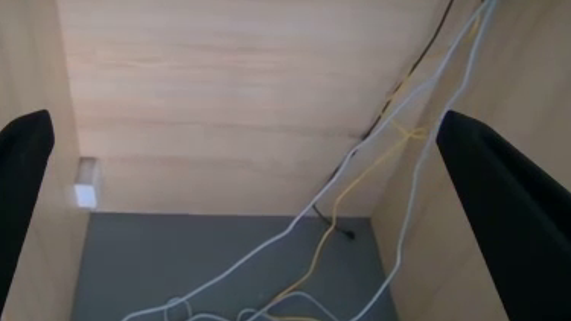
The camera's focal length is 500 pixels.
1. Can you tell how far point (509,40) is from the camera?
88.1 cm
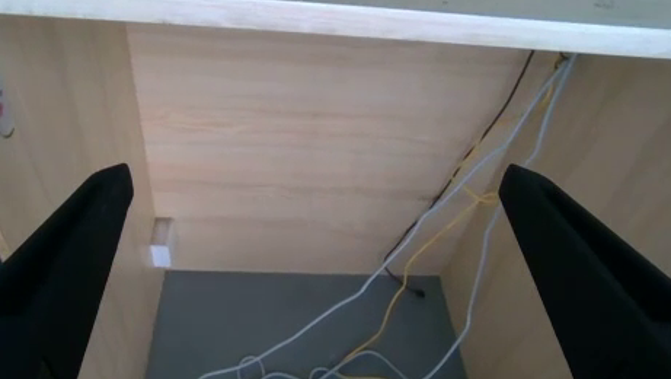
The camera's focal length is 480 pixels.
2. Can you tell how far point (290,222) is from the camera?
111.4 cm
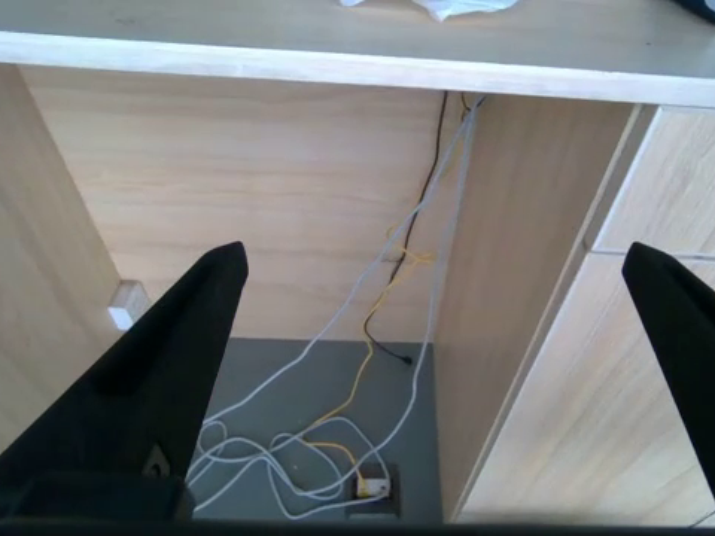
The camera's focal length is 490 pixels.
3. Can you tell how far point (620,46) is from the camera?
30.8 cm
